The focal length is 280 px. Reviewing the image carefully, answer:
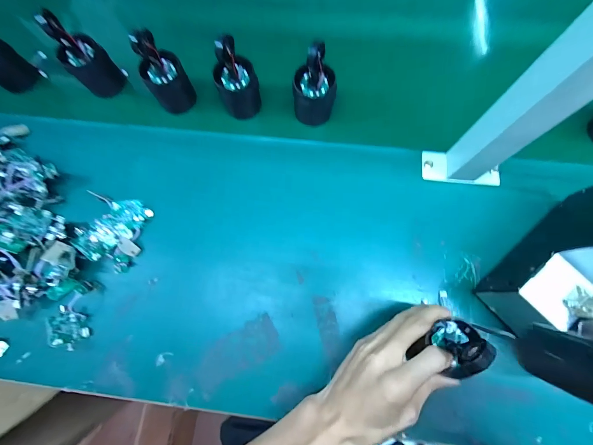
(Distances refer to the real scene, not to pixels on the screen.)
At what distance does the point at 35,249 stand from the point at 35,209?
0.06 meters

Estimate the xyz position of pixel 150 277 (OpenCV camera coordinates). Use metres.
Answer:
(-0.187, 0.070, 0.362)

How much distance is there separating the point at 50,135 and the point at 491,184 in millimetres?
627

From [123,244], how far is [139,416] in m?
0.46

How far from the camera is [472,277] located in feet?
1.13

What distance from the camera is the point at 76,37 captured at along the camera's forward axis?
0.38 metres

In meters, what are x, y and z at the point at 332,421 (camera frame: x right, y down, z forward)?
(0.031, 0.175, 0.249)

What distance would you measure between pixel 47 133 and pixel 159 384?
39.4cm

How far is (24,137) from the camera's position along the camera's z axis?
0.41 m

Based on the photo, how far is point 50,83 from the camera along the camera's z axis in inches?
18.18

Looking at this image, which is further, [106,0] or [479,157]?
[106,0]

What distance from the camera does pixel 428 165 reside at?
0.38 metres

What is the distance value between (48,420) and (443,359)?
19.08 inches

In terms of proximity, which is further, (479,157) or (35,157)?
(35,157)

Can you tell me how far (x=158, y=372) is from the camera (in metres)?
0.33

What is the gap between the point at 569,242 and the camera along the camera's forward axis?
12.86 inches

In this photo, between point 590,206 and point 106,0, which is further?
point 106,0

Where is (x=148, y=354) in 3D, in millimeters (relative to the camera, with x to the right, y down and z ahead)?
(-177, 158, 338)

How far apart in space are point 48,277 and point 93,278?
0.05 m

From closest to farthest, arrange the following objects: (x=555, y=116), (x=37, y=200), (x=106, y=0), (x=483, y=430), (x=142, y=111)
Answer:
(x=555, y=116) → (x=483, y=430) → (x=37, y=200) → (x=142, y=111) → (x=106, y=0)

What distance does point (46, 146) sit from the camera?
403mm

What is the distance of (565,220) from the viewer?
33.9 centimetres

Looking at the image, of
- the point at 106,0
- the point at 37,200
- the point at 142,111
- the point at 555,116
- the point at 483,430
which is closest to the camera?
the point at 555,116
